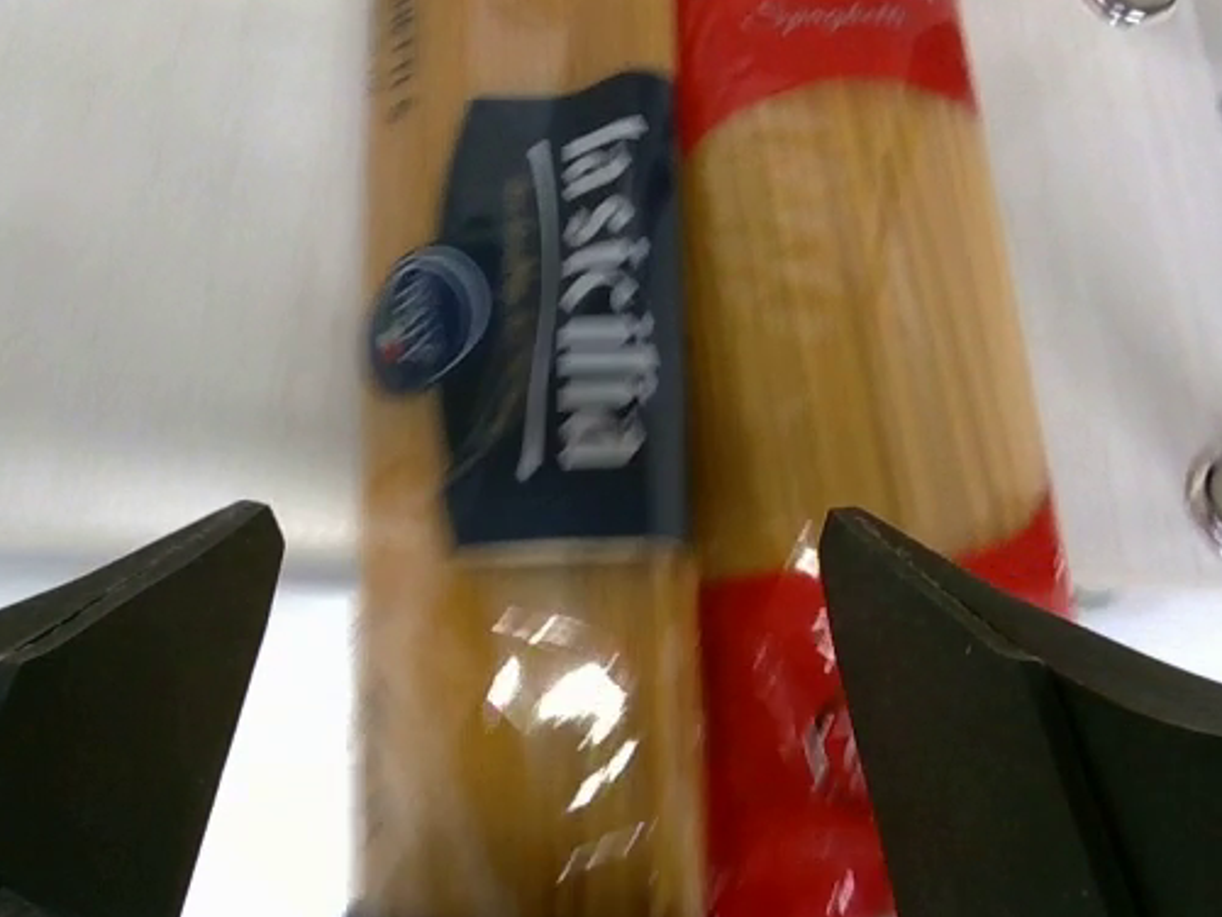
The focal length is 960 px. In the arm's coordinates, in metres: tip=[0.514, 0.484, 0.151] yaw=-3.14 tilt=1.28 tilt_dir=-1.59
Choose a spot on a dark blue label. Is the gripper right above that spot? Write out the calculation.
Dark blue label: pixel (547, 362)
Where the gripper would land: (542, 558)
Error right in the picture ≈ 0.000 m
Error up in the picture ≈ 0.037 m
Picture right, in the arm's axes = (cos(yaw), sin(yaw)) = (cos(-3.14), sin(-3.14)) = (-1.000, -0.002)
Picture up, in the arm's axes = (-sin(yaw), cos(yaw)) = (0.002, -1.000)
Move = error right * picture right + error up * picture up = 0.000 * (-1.000, -0.002) + 0.037 * (0.002, -1.000) = (0.000, -0.037) m
Target = tip + move = (0.514, 0.484) + (0.000, -0.037) = (0.514, 0.447) m
Length of the move = sqrt(0.000^2 + (-0.037)^2) = 0.037 m
Lined up (within 0.02 m)? 0.037 >= 0.02, so no
